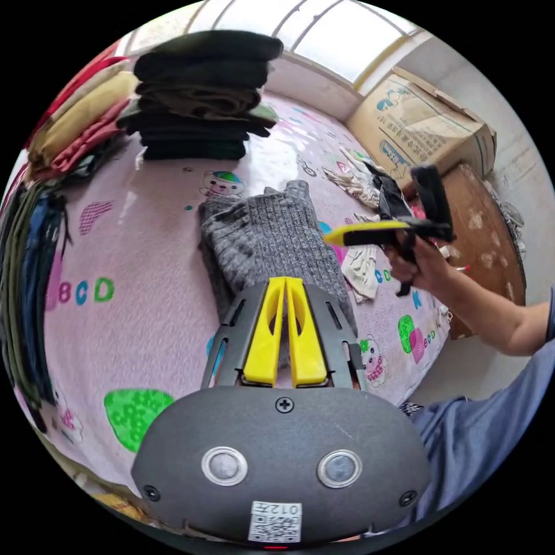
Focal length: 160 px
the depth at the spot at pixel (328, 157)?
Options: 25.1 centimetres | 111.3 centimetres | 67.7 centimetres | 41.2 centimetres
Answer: 67.7 centimetres
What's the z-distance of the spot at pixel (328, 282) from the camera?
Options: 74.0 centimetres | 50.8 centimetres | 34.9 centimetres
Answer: 34.9 centimetres
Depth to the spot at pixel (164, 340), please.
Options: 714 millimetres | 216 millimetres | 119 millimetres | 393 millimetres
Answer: 216 millimetres
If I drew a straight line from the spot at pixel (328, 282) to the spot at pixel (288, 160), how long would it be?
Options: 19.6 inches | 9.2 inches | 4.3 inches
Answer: 19.6 inches
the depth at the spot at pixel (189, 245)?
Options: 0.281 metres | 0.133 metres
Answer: 0.281 metres
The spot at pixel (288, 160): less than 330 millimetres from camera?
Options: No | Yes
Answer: No
